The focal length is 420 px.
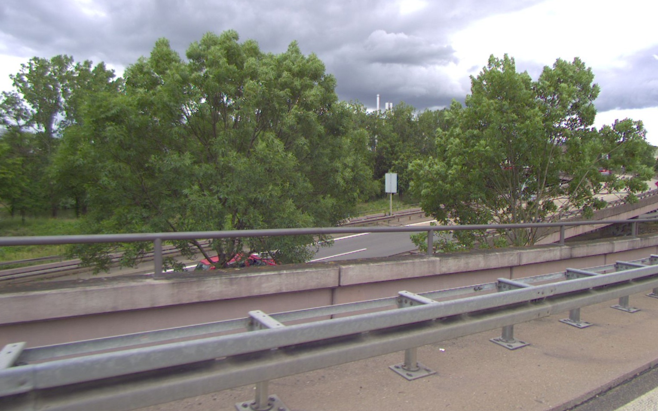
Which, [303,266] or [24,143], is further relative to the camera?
[24,143]

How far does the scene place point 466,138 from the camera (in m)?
13.4

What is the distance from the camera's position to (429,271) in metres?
5.07

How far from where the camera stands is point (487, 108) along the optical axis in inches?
463

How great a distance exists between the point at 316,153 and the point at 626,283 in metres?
7.48

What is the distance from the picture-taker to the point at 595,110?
516 inches

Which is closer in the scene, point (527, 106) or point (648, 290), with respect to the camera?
point (648, 290)

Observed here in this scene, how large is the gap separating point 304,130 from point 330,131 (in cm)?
118

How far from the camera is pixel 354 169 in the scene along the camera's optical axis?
442 inches

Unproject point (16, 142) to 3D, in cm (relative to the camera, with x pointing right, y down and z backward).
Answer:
(-4216, -817, -5630)

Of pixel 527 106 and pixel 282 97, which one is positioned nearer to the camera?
pixel 282 97

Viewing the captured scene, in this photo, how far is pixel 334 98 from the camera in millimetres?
10648

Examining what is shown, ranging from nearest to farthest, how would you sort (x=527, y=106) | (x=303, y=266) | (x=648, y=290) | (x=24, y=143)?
(x=648, y=290) → (x=303, y=266) → (x=527, y=106) → (x=24, y=143)

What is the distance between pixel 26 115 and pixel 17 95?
350 centimetres

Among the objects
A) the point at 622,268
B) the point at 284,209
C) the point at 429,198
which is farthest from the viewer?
the point at 429,198

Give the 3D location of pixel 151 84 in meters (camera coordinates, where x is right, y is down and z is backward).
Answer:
(-4.33, -2.84, -10.21)

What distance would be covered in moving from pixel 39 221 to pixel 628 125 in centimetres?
5424

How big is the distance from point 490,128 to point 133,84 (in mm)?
9367

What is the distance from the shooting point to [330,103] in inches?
393

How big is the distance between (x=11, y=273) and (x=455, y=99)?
20.1m

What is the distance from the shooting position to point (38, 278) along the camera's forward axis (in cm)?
1983

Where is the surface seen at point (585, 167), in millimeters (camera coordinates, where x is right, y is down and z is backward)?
(7953, -1132, -13235)

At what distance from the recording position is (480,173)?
40.9ft
